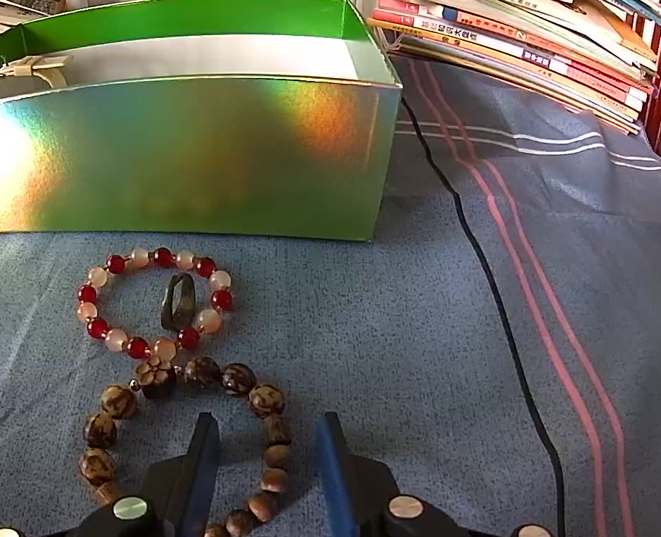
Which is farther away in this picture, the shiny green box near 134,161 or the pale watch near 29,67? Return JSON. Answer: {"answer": "pale watch"}
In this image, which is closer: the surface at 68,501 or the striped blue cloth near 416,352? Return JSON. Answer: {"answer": "surface at 68,501"}
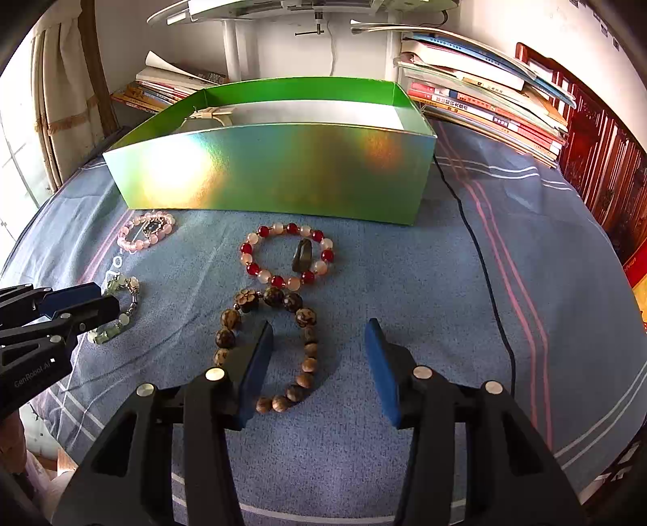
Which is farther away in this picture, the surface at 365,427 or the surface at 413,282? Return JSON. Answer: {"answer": "surface at 413,282"}
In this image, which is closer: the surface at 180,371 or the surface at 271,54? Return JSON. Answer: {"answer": "surface at 180,371"}
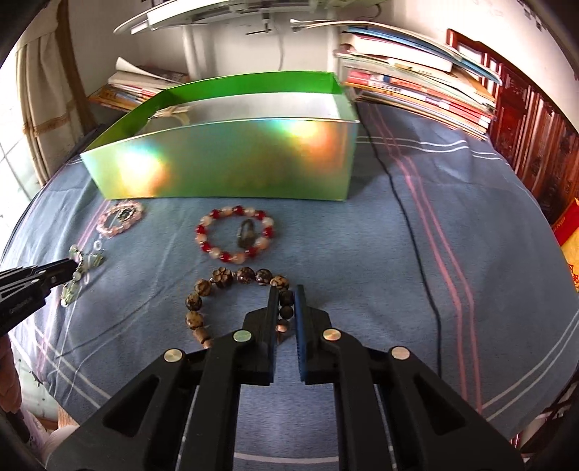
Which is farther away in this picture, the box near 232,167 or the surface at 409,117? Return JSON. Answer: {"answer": "surface at 409,117"}
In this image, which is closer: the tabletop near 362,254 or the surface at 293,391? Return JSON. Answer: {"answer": "surface at 293,391"}
